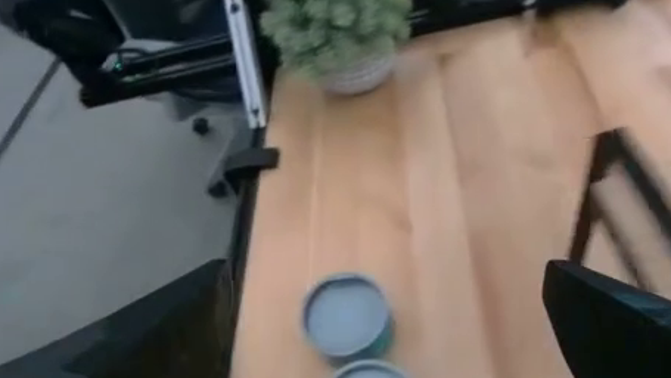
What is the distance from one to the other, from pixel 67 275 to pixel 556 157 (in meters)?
1.701

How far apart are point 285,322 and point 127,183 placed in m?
1.686

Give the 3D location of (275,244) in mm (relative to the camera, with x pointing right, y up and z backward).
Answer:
(-55, -51, -441)

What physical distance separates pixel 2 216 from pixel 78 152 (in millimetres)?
386

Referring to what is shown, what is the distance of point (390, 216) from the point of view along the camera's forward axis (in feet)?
1.395

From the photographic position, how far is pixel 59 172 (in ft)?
6.769

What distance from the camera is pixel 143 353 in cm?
6.9

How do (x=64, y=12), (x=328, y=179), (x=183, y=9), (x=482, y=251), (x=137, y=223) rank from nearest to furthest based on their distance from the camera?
(x=482, y=251) < (x=328, y=179) < (x=64, y=12) < (x=183, y=9) < (x=137, y=223)

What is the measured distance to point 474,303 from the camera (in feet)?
1.163

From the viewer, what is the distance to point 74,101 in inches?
94.92

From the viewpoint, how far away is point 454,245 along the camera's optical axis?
0.389 metres

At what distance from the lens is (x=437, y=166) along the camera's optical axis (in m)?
0.446

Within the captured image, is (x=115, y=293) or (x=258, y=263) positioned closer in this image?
(x=258, y=263)

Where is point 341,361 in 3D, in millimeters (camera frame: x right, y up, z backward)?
(4, -119, -331)

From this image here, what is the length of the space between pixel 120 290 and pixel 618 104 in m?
1.526

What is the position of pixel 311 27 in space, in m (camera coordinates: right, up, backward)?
(-0.022, 0.156, -0.466)

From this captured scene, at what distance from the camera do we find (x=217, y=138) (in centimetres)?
191.1

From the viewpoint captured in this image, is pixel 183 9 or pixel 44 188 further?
pixel 44 188

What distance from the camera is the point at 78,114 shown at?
7.602ft

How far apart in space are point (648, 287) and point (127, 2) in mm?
1486

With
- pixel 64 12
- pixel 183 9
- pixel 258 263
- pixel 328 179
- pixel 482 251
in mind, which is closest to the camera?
pixel 482 251

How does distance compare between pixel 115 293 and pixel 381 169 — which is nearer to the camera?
pixel 381 169

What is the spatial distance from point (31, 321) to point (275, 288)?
5.027 feet
